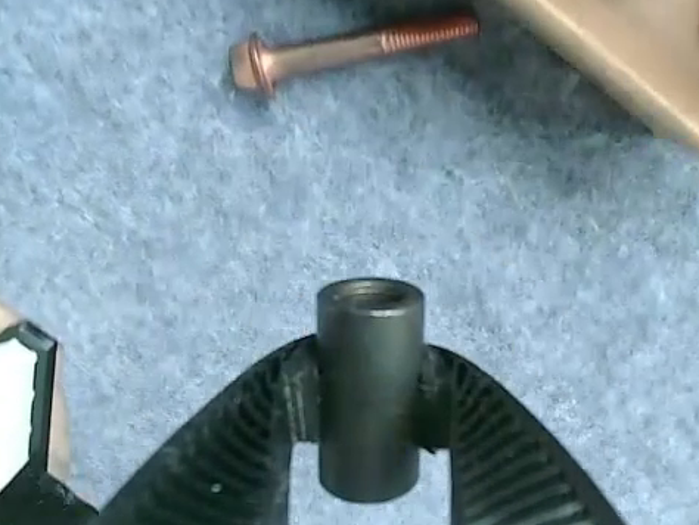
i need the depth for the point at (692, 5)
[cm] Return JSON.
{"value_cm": 18.9}
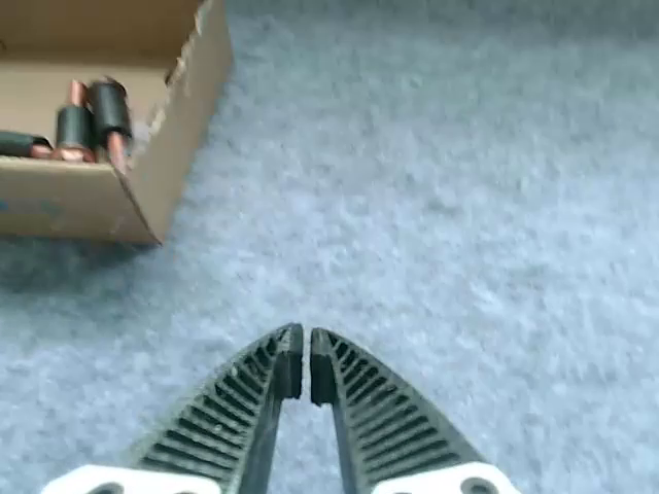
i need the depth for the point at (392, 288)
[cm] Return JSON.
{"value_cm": 19.6}
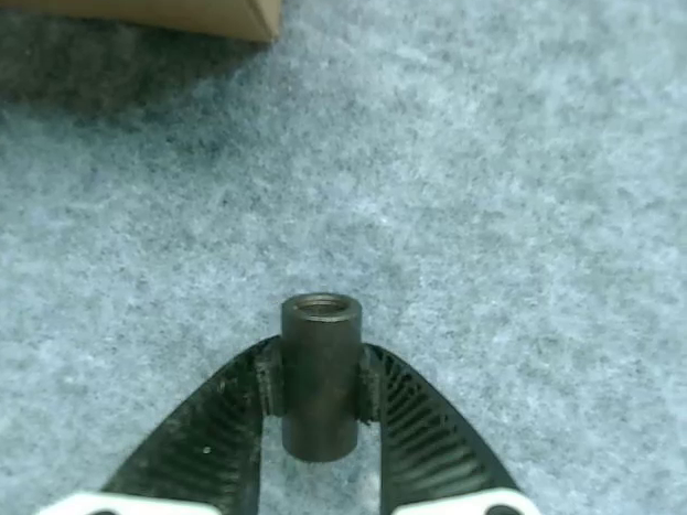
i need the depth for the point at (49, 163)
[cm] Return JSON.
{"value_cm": 13.8}
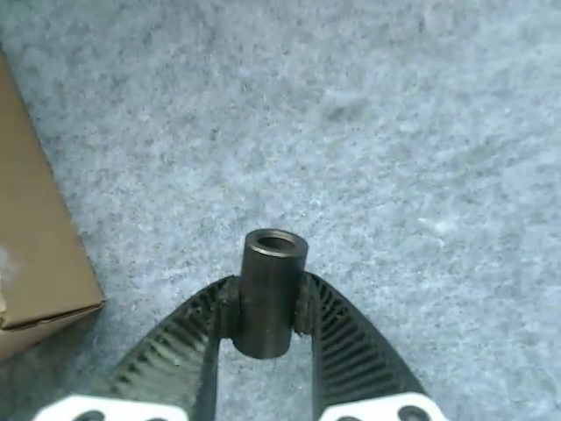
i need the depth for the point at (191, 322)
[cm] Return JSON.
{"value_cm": 9.9}
